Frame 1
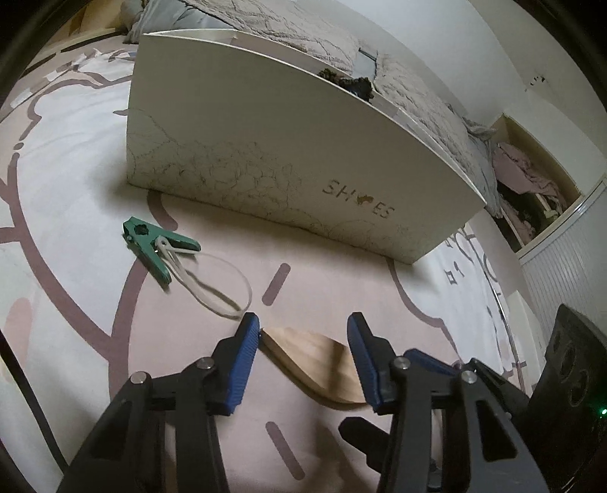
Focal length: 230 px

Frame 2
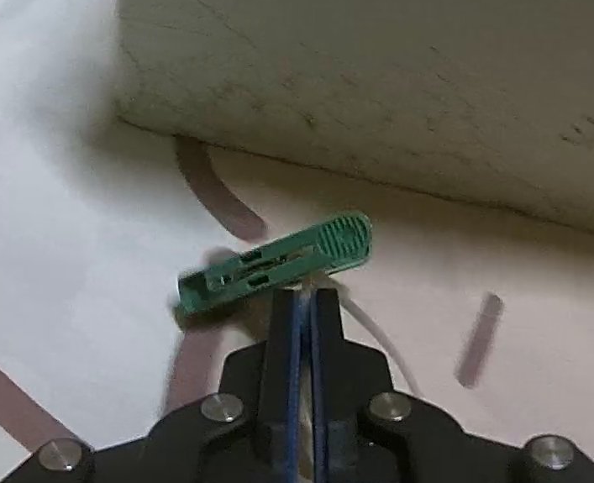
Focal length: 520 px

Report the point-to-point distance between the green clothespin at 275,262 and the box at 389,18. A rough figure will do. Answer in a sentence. The distance is about 7 cm.
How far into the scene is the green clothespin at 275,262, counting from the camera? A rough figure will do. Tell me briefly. Roughly 13 cm.
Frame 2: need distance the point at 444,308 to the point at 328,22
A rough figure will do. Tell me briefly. approx 9 cm
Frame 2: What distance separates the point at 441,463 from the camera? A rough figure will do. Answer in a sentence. I'd estimate 7 cm.
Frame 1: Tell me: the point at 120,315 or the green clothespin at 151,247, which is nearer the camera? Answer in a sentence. The point at 120,315 is closer to the camera.
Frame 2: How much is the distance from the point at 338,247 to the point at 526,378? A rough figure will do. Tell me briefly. ~8 cm
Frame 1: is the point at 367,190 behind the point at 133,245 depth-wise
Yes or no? yes
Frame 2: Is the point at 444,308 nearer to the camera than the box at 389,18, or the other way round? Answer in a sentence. That would be the box at 389,18.
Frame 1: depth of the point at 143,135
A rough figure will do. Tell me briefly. Estimated at 11 cm.
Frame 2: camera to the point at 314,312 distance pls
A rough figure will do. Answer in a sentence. The depth is 11 cm.
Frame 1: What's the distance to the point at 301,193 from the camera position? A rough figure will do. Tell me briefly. Looks like 16 cm.
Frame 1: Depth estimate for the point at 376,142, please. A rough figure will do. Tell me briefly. About 13 cm from the camera.
